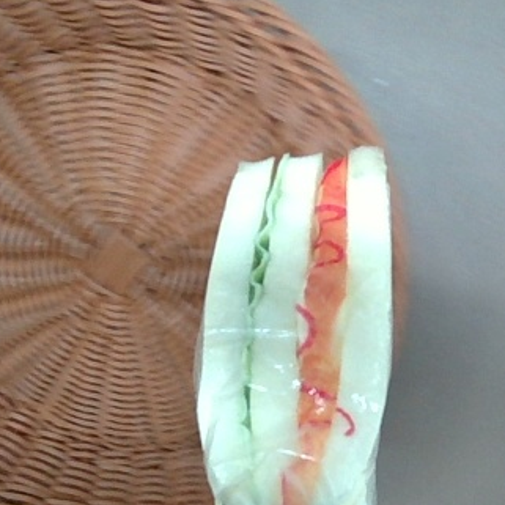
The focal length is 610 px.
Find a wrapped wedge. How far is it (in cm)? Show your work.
Pixel: (296, 365)
Opposite edges: (199, 420), (381, 420)
Size in pixels = 381 - 199 = 182 px
Physical size: about 4.7 cm
Depth = focal length * physical size / size in pixels = 610 * 4.7 / 182 = 15.8 cm
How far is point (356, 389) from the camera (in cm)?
15.6
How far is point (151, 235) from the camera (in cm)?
32.4
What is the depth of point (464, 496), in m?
0.368
